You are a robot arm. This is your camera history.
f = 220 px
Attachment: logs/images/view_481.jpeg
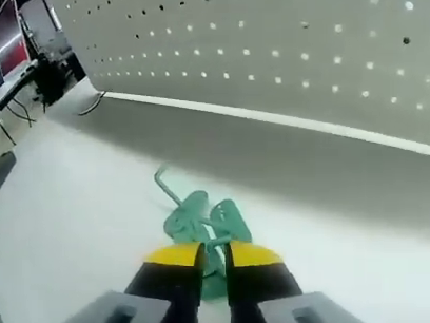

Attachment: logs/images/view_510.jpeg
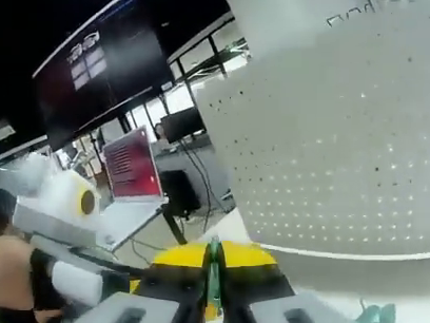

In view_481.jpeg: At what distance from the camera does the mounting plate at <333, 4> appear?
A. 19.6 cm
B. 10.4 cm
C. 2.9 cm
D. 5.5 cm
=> B
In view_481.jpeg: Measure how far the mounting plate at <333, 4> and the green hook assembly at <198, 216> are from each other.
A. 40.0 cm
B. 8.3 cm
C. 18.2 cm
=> C
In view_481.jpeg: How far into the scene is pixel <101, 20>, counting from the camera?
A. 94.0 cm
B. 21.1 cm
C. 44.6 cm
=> B
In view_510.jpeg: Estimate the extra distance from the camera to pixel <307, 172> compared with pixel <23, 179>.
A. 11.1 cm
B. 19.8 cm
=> B
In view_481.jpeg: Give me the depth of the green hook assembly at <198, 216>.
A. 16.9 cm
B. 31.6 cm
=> A
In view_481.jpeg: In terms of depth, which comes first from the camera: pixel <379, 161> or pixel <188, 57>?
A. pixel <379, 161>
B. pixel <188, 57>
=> A
